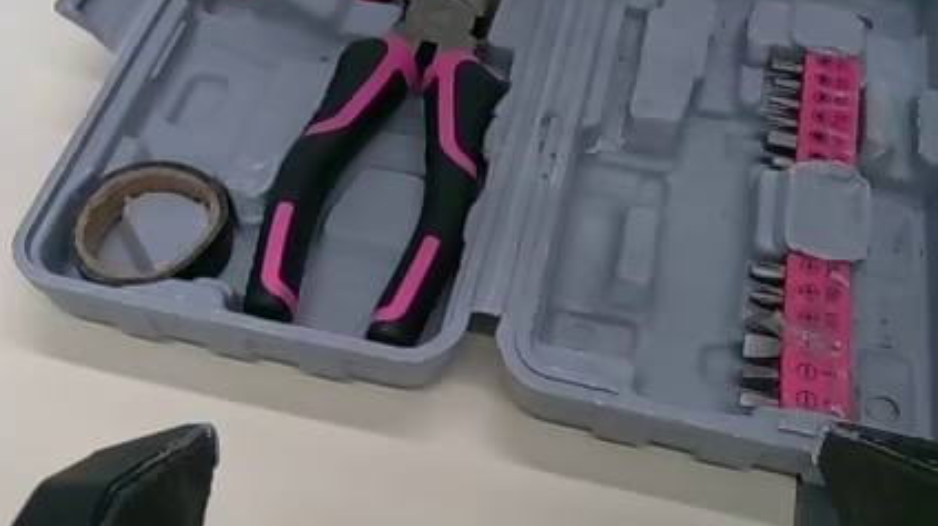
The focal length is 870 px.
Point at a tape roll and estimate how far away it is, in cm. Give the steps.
Pixel: (123, 187)
Endpoints: (74, 230), (234, 213)
Size in pixels = sqrt((234 - 74)^2 + (230 - 213)^2) = 161 px
Real size: about 4.3 cm
Depth = focal length * real size / size in pixels = 870 * 4.3 / 161 = 23.2 cm
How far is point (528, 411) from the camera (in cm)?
22.2
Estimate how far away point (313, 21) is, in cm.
27.6
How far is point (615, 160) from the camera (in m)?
0.25
